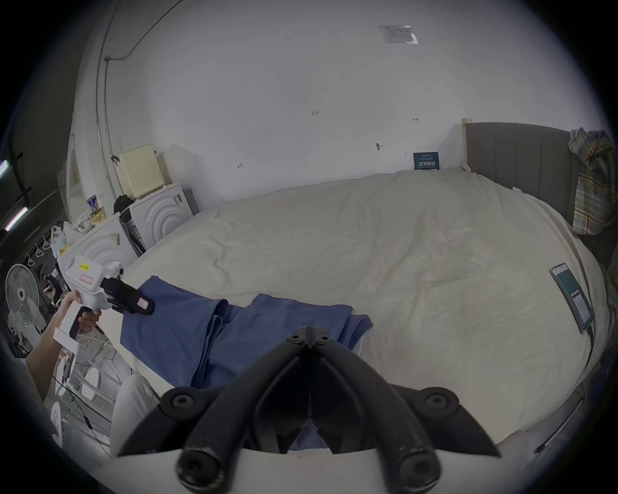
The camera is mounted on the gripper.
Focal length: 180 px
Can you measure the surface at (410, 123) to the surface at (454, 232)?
90.6 cm

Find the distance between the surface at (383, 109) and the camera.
82.3 cm

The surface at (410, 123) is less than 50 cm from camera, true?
nope

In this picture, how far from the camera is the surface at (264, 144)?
110.9 cm

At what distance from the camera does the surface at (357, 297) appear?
27.7 cm

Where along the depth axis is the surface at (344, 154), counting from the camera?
103.6 cm

